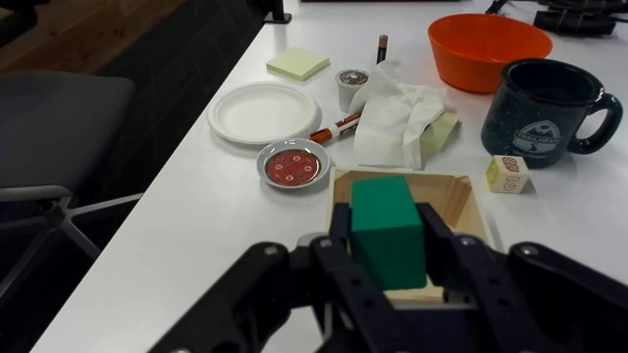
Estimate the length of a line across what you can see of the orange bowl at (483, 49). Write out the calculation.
True span ≈ 15.8 cm
Opposite edges: (433, 52), (545, 57)
Span in pixels = √((545 - 433)² + (57 - 52)²) = 112 px
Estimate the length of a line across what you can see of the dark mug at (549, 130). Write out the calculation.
True span ≈ 12.4 cm
Opposite edges: (536, 168), (572, 65)
Span in pixels = √((572 - 536)² + (168 - 65)²) = 109 px
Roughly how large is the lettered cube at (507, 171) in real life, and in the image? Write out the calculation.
True span ≈ 4.0 cm
Opposite edges: (506, 193), (508, 156)
Span in pixels = √((508 - 506)² + (193 - 156)²) = 37 px
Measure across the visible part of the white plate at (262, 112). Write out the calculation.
True span ≈ 15.1 cm
Opposite edges: (209, 123), (318, 103)
Span in pixels = √((318 - 209)² + (123 - 103)²) = 111 px
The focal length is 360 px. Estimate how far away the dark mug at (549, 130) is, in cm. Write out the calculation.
Distance = focal length × true span / span in pixels = 360 × 12.4 / 109 = 41.0 cm
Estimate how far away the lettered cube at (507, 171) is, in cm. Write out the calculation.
Distance = focal length × true span / span in pixels = 360 × 4.0 / 37 = 38.9 cm
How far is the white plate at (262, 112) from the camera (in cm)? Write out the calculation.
Distance = focal length × true span / span in pixels = 360 × 15.1 / 111 = 49.0 cm
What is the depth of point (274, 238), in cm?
36.0
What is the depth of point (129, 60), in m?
2.232
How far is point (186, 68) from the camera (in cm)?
216.6
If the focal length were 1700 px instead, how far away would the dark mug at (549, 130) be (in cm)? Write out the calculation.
Distance = focal length × true span / span in pixels = 1700 × 12.4 / 109 = 193.4 cm
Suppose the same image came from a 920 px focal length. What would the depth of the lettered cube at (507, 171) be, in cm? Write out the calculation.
Distance = focal length × true span / span in pixels = 920 × 4.0 / 37 = 99.5 cm
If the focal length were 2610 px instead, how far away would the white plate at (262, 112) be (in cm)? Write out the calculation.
Distance = focal length × true span / span in pixels = 2610 × 15.1 / 111 = 355.1 cm
